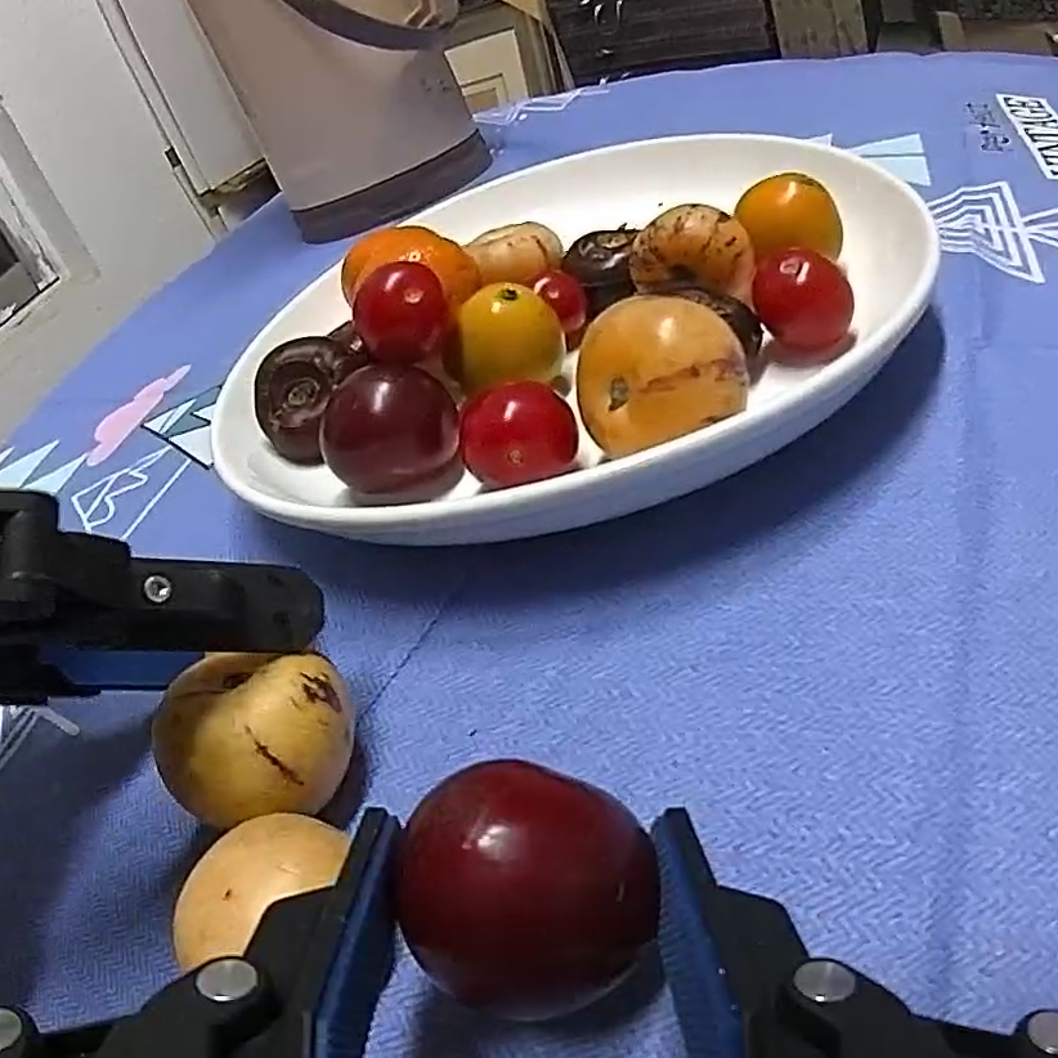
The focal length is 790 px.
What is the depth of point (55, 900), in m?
0.185
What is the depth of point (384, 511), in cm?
18.1
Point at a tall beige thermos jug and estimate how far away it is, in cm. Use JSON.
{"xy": [330, 30], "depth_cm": 37.7}
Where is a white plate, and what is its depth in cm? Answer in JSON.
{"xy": [631, 180], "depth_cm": 31.8}
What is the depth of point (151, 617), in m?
0.139
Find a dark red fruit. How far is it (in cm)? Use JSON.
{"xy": [523, 878], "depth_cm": 10.3}
